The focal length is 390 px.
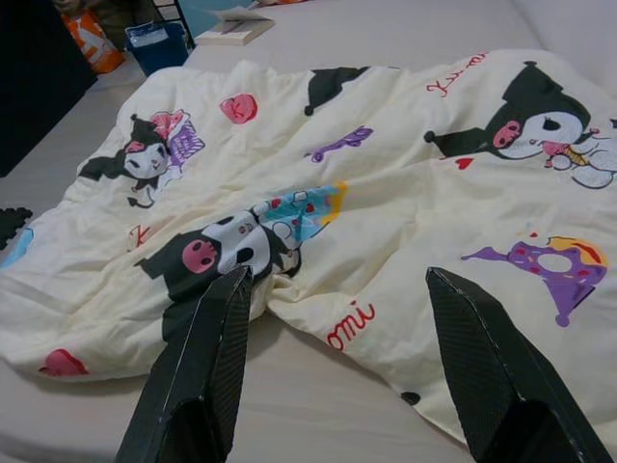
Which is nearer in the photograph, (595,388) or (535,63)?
(595,388)

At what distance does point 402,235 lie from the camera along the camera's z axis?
48.6 centimetres

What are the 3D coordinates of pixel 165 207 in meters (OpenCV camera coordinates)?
(-0.223, -0.032, 0.616)

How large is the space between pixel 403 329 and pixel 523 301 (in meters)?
0.114

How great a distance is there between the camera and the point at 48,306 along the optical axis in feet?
1.695

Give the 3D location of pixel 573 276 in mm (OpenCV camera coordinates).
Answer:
(249, 45, 378)

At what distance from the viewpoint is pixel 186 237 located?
0.470 m

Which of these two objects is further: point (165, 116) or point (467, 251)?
point (165, 116)

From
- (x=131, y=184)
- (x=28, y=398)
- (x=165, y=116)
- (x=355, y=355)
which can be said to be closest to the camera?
(x=355, y=355)

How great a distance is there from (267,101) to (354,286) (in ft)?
1.420

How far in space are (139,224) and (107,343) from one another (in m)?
0.213

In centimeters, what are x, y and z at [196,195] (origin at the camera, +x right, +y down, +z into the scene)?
(-17.7, -5.2, 62.0)

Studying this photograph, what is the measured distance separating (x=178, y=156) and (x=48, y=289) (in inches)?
11.62

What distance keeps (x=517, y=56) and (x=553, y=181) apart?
0.866ft

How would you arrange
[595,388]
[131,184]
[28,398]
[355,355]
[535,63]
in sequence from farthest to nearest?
[131,184] > [535,63] > [28,398] > [355,355] > [595,388]

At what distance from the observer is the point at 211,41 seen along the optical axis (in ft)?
3.502

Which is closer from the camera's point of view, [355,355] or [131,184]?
[355,355]

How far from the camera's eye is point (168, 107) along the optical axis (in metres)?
0.791

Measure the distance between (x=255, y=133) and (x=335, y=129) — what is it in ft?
0.455

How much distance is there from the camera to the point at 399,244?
1.571ft

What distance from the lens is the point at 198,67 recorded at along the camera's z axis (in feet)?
3.199

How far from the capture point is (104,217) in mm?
605

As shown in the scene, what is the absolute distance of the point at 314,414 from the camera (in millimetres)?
421
